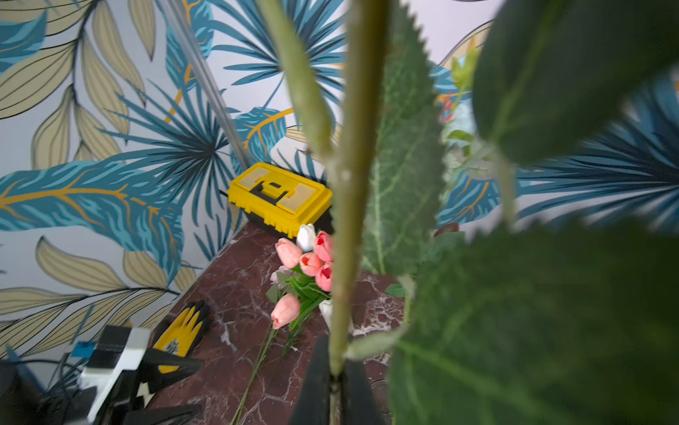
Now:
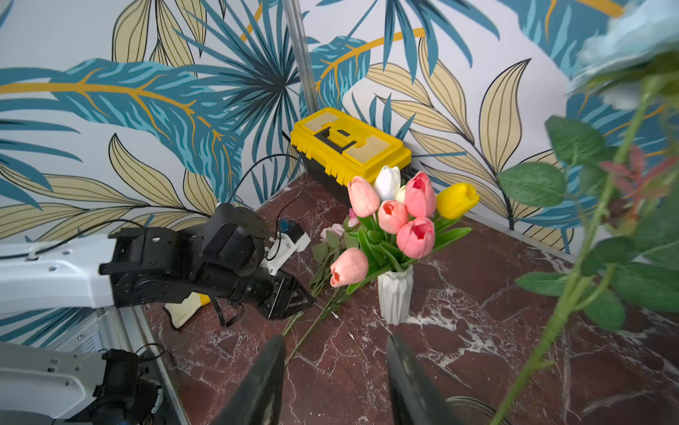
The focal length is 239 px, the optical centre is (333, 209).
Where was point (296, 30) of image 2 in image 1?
[217, 103]
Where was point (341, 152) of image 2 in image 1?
[275, 204]
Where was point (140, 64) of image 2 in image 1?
[64, 166]
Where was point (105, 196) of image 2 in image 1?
[36, 300]
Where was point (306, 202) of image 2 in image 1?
[253, 250]
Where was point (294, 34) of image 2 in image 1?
[215, 106]
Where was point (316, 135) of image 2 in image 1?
[251, 191]
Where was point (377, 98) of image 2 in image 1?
[298, 151]
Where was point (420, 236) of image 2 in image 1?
[328, 276]
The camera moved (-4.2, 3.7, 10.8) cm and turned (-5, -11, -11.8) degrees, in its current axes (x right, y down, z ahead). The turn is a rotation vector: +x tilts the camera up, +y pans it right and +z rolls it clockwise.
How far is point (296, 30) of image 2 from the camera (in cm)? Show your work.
Same point in image 1: (217, 103)
Lens distortion: small, but non-square pixels can throw off triangulation
Depth by eye ≈ 69.7 cm
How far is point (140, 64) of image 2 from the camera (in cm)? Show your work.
Same point in image 1: (64, 166)
Lens distortion: small, but non-square pixels can throw off triangulation
Depth by eye ≈ 49.8 cm
